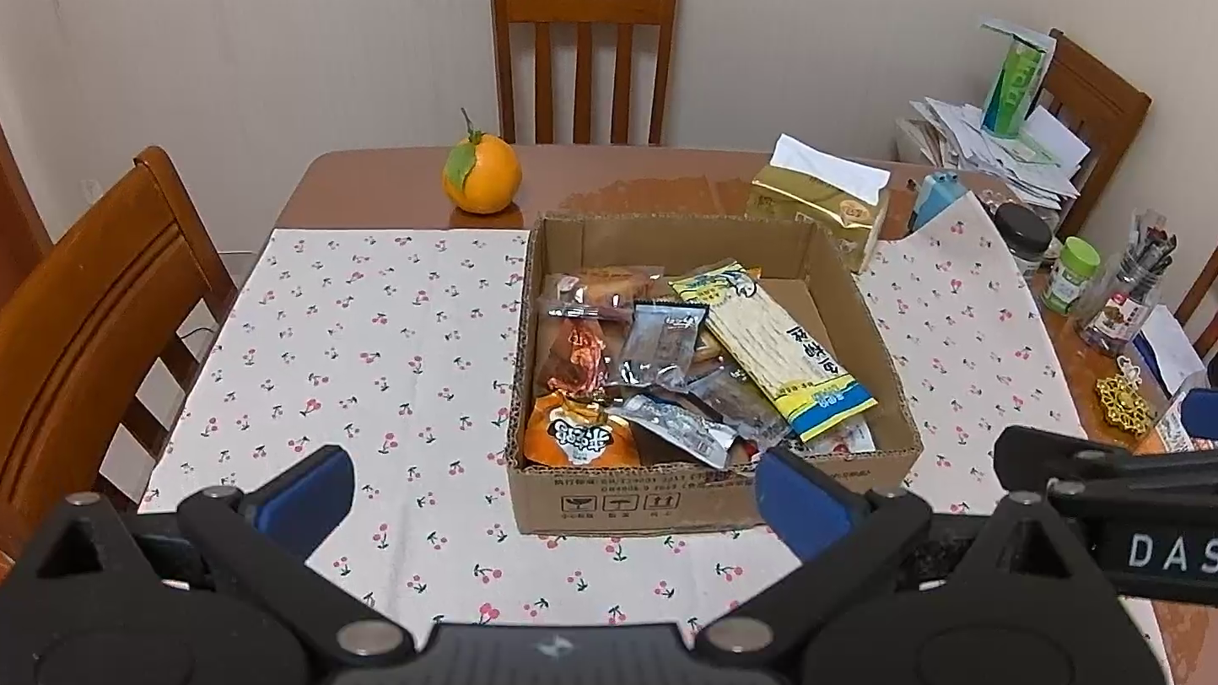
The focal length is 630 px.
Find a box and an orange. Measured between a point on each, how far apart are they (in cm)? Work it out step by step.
Box: pixel (789, 195), depth ~ 58.2 cm
Orange: pixel (479, 176), depth ~ 61.0 cm
Difference in the image plane ~ 30.5 cm
Depth difference = 61.0 - 58.2 = 2.8 cm
Distance = sqrt(difference in the image plane**2 + depth difference**2) = sqrt(30.5**2 + 2.8**2) = 30.6 cm
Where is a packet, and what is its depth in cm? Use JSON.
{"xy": [807, 385], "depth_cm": 40.4}
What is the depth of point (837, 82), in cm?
133.6
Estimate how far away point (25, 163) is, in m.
1.450
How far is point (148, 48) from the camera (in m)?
1.269
